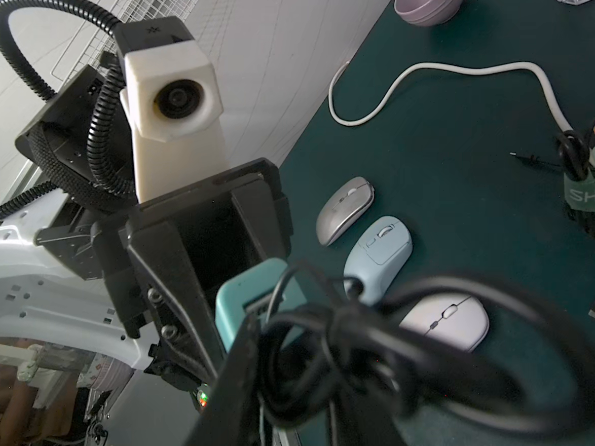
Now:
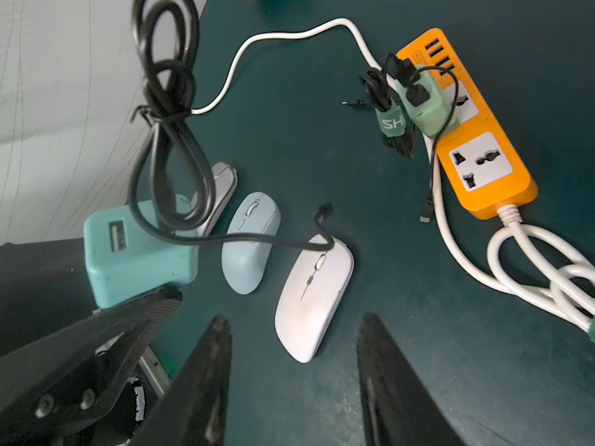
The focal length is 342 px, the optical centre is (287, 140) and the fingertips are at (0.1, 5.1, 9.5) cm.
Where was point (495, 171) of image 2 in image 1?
out of view
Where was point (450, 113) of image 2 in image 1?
out of view
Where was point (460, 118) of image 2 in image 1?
out of view
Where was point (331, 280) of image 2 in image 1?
[459, 334]
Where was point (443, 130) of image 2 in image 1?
out of view
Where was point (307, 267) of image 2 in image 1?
[433, 311]
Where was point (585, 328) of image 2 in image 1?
out of view
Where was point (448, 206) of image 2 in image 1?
out of view
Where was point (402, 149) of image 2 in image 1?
[587, 227]
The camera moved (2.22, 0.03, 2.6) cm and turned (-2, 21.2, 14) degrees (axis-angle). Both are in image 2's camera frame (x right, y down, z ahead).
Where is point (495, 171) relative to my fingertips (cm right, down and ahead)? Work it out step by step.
In image 1: out of view, so can't triangulate
Estimated depth ≈ 25.2 cm
Right of the camera ≈ 15.3 cm
Down from the camera ≈ 2.1 cm
Offset = (right, down, depth) - fingertips = (15.3, 2.1, 25.2) - (0.1, 5.1, 9.5) = (15.2, -3.0, 15.7) cm
If I closed now, would that point be between the fingertips? no
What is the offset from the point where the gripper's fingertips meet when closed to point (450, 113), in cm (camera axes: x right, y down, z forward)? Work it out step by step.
In image 1: out of view, so can't triangulate
Estimated depth ≈ 26.3 cm
Right of the camera ≈ 12.5 cm
Down from the camera ≈ -1.9 cm
Offset = (right, down, depth) - fingertips = (12.5, -1.9, 26.3) - (0.1, 5.1, 9.5) = (12.4, -7.0, 16.8) cm
If I closed now, would that point be between the fingertips? no
